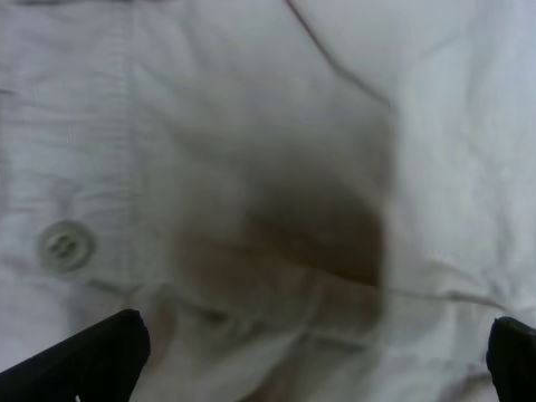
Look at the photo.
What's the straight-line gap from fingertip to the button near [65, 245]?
4.1 inches
